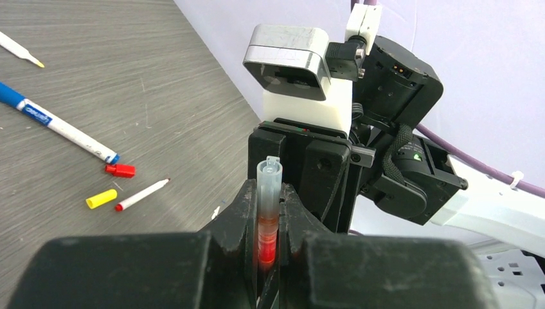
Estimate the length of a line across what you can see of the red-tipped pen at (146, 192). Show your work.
True size ≈ 8.3 cm
Opposite edges: (115, 209), (169, 180)
Size in the image = √((169 - 115)² + (209 - 180)²) = 61 px
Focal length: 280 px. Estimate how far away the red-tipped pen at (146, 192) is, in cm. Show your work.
Distance = focal length · true size / size in the image = 280 · 8.3 / 61 = 38.1 cm
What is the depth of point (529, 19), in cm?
44.2
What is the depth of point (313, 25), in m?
0.565
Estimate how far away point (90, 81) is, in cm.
37.9
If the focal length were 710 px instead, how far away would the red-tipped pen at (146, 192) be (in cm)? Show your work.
Distance = focal length · true size / size in the image = 710 · 8.3 / 61 = 96.6 cm
